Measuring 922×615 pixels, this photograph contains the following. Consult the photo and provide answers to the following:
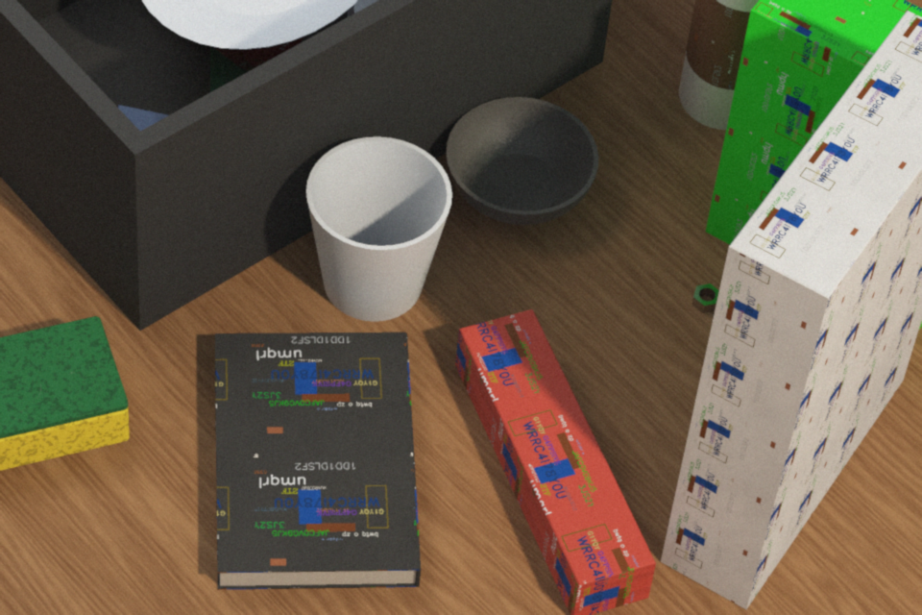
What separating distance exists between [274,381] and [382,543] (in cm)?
13.3

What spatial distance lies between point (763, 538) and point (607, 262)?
10.89 inches

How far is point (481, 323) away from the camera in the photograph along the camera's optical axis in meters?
1.895

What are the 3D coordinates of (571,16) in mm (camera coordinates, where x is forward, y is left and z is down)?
(2015, -72, -189)

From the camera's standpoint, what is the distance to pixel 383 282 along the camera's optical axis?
1.896 m

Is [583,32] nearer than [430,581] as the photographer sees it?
No

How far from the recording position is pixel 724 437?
5.651ft

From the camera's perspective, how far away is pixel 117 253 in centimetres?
188.8

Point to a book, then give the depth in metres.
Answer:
[315,461], 1.850 metres

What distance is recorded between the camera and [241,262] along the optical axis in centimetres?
194.9

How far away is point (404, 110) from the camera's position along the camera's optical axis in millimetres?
1955

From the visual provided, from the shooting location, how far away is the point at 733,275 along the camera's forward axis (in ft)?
5.311

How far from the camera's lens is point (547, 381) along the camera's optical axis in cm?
187.2

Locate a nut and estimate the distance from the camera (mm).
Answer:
(708, 292), 1966 mm

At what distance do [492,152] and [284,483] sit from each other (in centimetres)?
30.1

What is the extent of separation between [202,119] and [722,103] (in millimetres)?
393

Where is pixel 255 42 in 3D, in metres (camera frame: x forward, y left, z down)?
(1.925, 0.127, -0.164)
